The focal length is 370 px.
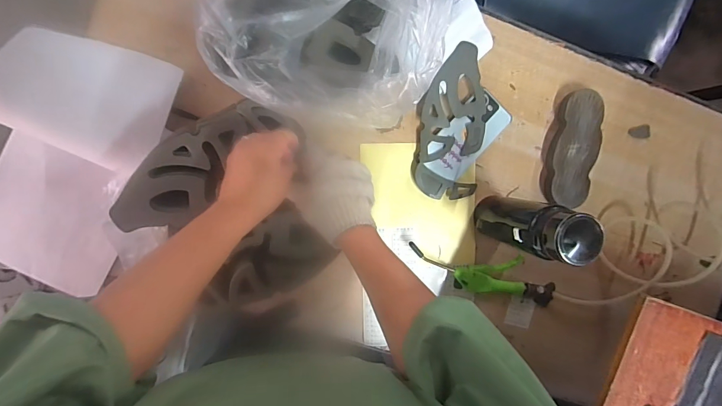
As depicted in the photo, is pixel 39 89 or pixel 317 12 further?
pixel 39 89

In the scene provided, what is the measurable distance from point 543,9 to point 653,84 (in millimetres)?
313

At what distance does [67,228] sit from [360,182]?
18.79 inches

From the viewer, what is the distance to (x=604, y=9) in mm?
885

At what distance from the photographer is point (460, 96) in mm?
620

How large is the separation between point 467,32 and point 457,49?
0.106ft

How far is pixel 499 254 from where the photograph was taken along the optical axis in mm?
663

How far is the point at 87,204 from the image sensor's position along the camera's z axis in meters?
0.576

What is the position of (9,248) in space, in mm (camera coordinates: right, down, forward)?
(-541, 71, 568)

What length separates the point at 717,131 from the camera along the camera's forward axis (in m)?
0.711

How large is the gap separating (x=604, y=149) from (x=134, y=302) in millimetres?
734

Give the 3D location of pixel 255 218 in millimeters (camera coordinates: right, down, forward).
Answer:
(-114, 16, 400)

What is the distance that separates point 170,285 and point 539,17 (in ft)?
3.043

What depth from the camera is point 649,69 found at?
37.35 inches

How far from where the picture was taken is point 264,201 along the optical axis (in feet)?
1.326

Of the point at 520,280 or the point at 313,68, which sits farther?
the point at 520,280

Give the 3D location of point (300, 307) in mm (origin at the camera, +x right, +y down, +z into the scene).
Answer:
(-103, 180, 635)

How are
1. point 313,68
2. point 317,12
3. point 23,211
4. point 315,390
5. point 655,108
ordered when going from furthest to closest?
point 655,108 > point 23,211 > point 313,68 > point 317,12 > point 315,390

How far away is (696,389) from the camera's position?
0.432 meters

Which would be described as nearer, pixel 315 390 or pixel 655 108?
pixel 315 390

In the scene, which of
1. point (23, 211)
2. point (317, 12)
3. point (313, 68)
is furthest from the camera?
point (23, 211)

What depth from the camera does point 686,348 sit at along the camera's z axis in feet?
1.409

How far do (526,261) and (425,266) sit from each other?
7.56 inches
